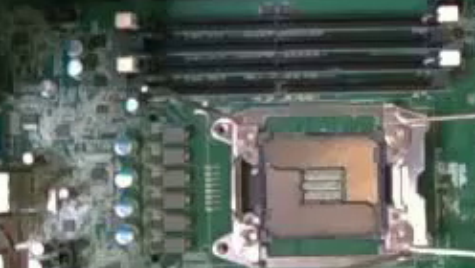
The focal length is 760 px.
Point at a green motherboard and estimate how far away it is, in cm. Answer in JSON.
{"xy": [295, 203], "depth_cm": 35.6}
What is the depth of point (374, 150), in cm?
35.6
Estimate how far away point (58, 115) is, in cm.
35.9
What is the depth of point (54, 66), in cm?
36.0
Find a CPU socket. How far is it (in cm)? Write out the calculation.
Position in the image: (326, 175)
Edges: (233, 187), (419, 184)
Span in the image = √((419 - 233)² + (187 - 184)²) = 186 px
Actual span ≈ 8.7 cm
Depth = focal length · actual span / span in the image = 760 · 8.7 / 186 = 35.5 cm
